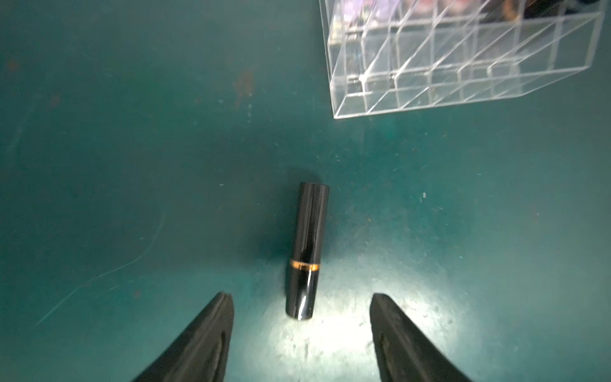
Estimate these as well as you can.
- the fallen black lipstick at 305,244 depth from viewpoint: 5.1in
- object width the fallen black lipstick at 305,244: 0.7in
